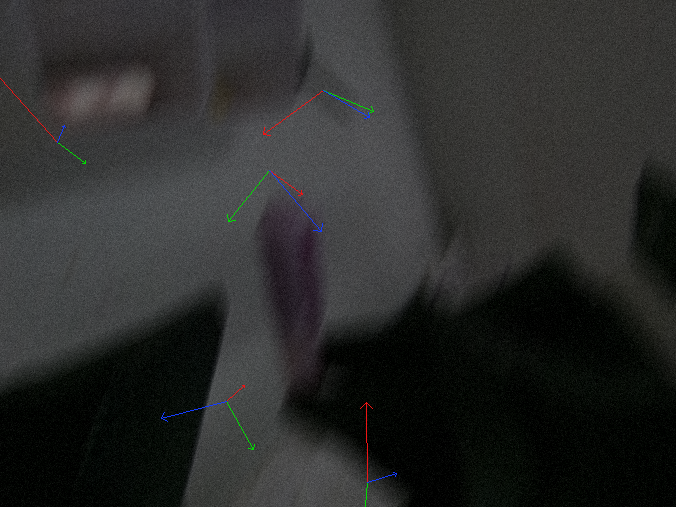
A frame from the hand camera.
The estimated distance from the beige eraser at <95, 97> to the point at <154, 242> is 0.101m.
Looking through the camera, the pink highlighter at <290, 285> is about 0.130m away.
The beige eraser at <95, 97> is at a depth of 0.227m.
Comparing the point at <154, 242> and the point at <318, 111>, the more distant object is the point at <318, 111>.
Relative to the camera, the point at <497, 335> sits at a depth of 0.103m.
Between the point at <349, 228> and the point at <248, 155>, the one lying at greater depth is the point at <349, 228>.
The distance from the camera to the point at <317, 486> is 0.398m.
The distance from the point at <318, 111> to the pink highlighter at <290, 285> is 0.384m.
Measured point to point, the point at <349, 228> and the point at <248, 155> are 0.167m apart.
